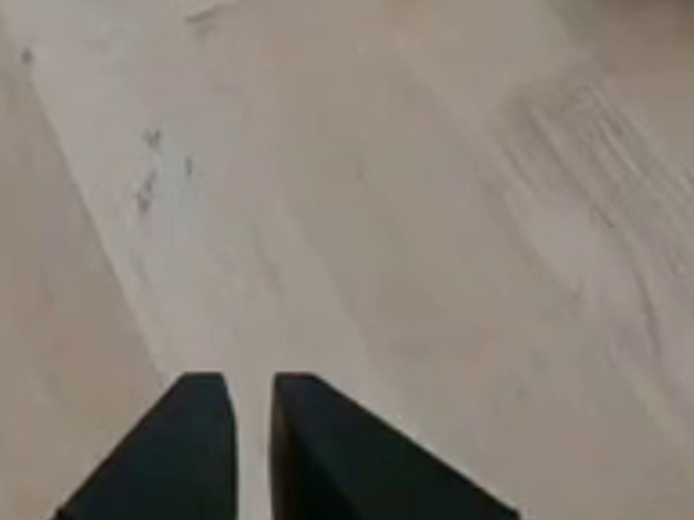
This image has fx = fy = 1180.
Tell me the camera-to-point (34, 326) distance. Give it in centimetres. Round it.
27 cm.
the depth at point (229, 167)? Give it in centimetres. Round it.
30 cm.
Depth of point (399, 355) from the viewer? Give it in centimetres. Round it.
27 cm.
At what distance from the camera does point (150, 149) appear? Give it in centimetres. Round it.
30 cm.
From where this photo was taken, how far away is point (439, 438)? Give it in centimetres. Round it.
26 cm.
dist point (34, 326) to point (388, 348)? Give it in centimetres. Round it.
8 cm.
